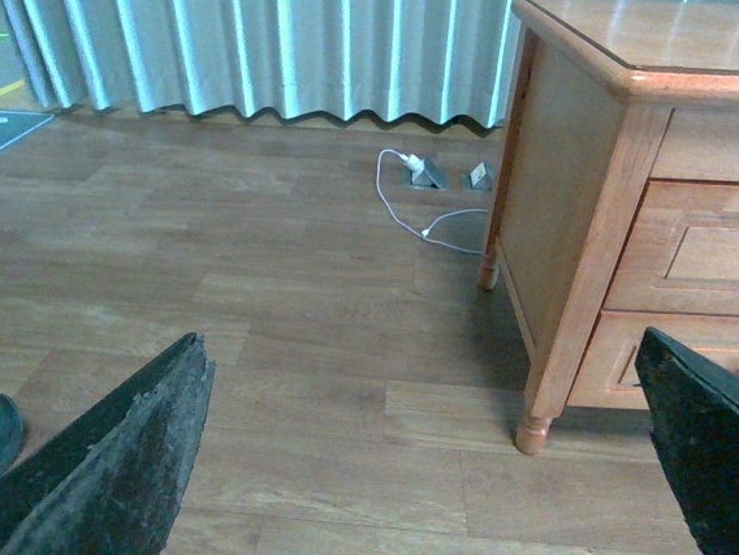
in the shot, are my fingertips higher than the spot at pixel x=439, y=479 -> Yes.
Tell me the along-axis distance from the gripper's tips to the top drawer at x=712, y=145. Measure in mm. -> 335 millimeters.
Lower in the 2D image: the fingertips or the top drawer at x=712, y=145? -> The fingertips.
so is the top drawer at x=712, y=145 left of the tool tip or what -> No.
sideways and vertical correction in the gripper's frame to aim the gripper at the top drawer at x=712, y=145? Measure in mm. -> Right: 279 millimeters; down: 72 millimeters.
